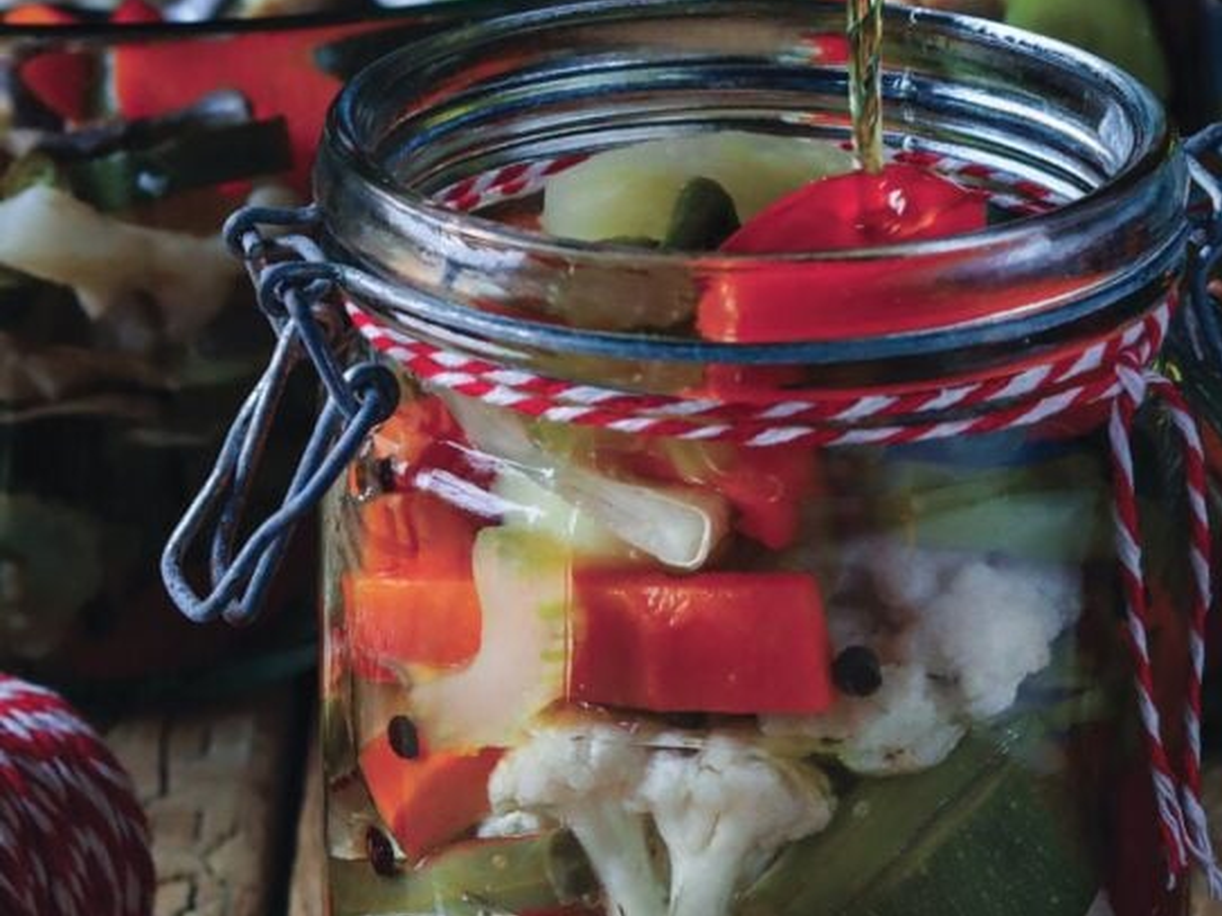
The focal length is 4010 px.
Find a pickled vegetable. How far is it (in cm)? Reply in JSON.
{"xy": [669, 169], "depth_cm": 50.0}
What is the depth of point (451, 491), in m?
0.48
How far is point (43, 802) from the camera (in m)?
0.55
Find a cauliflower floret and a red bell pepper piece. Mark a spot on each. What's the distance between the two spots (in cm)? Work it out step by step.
Cauliflower floret: at (685, 818), depth ~ 46.6 cm
Red bell pepper piece: at (860, 277), depth ~ 44.5 cm
Gap in the image plane ~ 6.5 cm
Depth gap = 46.6 - 44.5 = 2.1 cm
Straight-line distance = sqrt(gap in the image plane**2 + depth gap**2) = sqrt(6.5**2 + 2.1**2) = 6.8 cm
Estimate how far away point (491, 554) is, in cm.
46.9
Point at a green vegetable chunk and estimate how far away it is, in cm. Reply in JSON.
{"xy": [466, 883], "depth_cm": 48.2}
